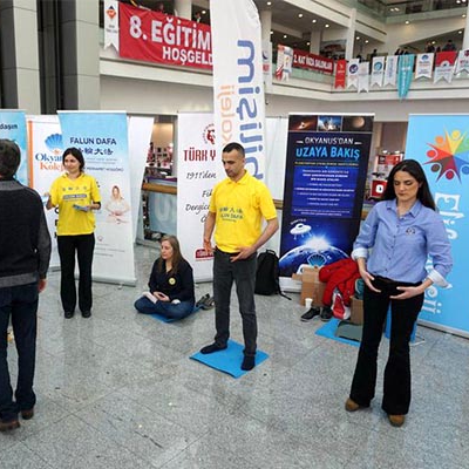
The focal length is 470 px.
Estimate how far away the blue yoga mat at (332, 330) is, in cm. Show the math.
Edge pixels: (316, 329), (359, 343)
True size ≈ 38.5 cm
Size in pixels = √((359 - 316)² + (343 - 329)²) = 45 px
Distance = focal length · true size / size in pixels = 470 · 38.5 / 45 = 402.1 cm
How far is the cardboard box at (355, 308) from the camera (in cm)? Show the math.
Edge pixels: (357, 298), (355, 323)
True size ≈ 22.4 cm
Size in pixels = √((357 - 355)² + (323 - 298)²) = 25 px
Distance = focal length · true size / size in pixels = 470 · 22.4 / 25 = 421.1 cm
